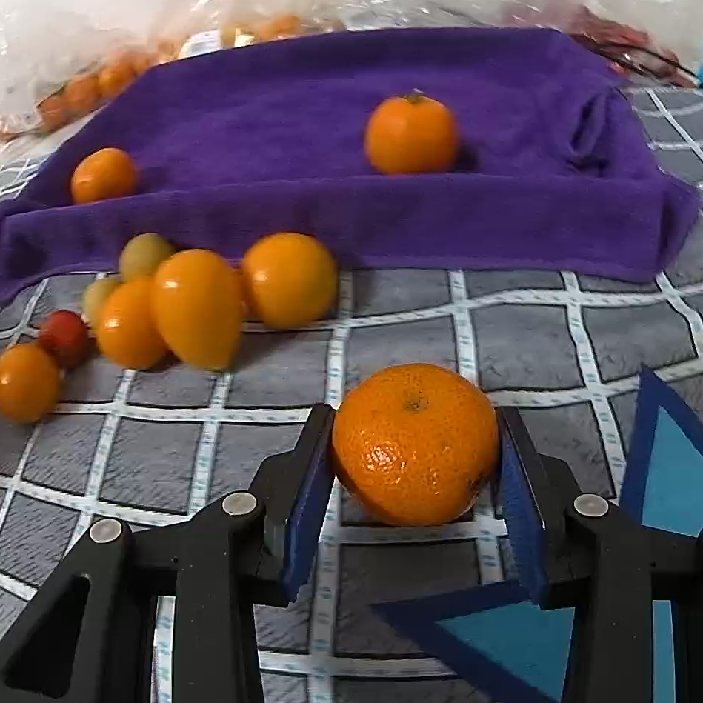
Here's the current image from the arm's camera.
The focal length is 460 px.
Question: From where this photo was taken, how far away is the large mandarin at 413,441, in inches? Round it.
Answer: I'd say 4 in.

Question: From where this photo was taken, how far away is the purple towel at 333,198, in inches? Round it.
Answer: I'd say 6 in.

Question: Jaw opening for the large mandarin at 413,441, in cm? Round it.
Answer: Around 4 cm, I'd say.

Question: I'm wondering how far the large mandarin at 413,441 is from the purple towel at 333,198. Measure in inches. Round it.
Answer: Close to 4 in.

